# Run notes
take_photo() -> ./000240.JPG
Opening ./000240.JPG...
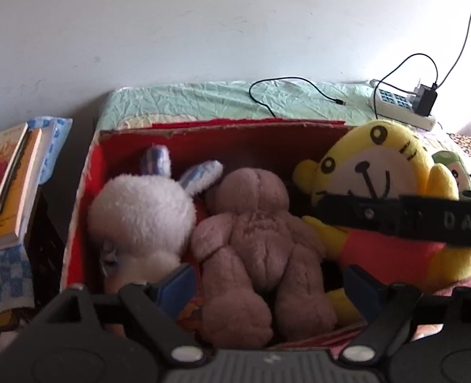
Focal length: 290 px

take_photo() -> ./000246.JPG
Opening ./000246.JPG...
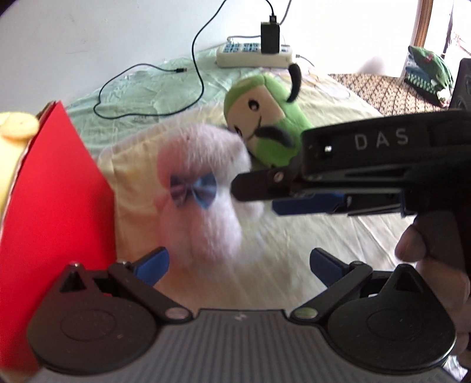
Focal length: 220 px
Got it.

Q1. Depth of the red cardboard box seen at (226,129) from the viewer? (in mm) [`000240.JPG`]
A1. 253 millimetres

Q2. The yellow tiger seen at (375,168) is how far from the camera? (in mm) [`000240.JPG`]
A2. 212 millimetres

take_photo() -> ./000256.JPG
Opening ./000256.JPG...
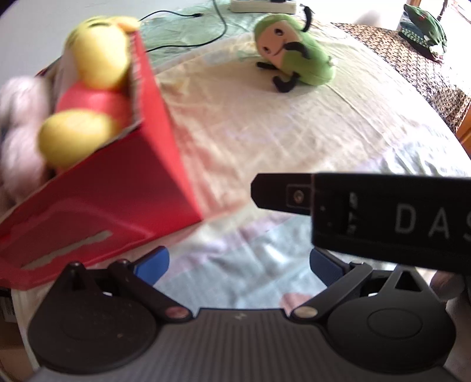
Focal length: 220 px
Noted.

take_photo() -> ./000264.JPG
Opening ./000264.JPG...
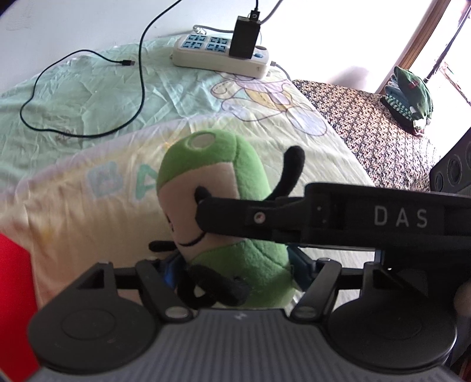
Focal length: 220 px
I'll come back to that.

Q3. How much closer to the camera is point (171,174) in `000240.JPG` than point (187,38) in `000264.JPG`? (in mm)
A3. 44 millimetres

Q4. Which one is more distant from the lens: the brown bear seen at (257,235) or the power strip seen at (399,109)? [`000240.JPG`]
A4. The power strip

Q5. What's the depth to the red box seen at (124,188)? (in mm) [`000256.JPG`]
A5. 107 millimetres

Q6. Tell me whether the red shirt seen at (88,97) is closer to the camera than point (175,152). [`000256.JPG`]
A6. Yes

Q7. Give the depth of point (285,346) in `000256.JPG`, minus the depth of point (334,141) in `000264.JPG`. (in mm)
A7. -249 millimetres

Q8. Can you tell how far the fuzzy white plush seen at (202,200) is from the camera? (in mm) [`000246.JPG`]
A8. 158 millimetres

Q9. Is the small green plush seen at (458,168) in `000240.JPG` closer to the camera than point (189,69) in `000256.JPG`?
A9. No

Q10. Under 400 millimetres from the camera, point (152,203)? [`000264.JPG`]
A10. Yes

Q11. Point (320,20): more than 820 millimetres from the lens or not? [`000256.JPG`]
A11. No

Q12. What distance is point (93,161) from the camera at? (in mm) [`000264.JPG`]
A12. 188 millimetres

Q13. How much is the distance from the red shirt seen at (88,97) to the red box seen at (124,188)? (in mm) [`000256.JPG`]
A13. 63 millimetres

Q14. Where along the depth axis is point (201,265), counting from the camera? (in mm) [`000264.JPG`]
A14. 112 millimetres

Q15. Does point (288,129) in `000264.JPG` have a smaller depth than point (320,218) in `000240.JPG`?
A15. No

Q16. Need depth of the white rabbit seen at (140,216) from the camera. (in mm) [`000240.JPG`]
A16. 170 millimetres

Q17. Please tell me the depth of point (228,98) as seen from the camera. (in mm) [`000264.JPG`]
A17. 286 millimetres

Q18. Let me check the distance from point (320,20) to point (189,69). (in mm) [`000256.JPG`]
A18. 355 millimetres

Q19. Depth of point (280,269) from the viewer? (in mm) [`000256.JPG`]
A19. 179 millimetres

